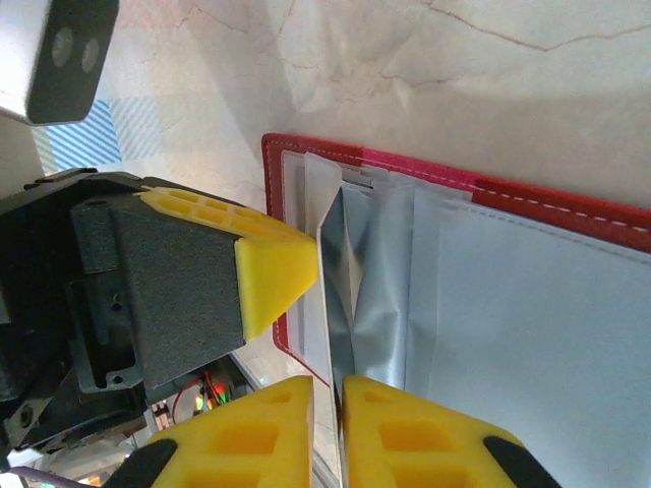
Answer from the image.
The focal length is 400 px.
- please estimate depth for pixel (124,46)
(in centimeters) Round it. Spell it out.
- Thirty-four centimetres
- Camera-to-pixel (346,108) range (centimeters)? Round it. Spell it out.
- Twelve centimetres
- For this image, determine the depth of pixel (304,333). (in centimeters) Round it. Spell it out.
- Nineteen centimetres
- Report the depth value at pixel (444,238). (in centimeters) Round it. Spell it out.
- Ten centimetres
- Tell me the depth offset from pixel (239,402) to pixel (156,144). (in centimeters) Round it. Spell it out.
- Twenty-seven centimetres
- How far off is pixel (346,108) from pixel (624,247) (centimeters)? Round it. Spell it out.
- Eight centimetres
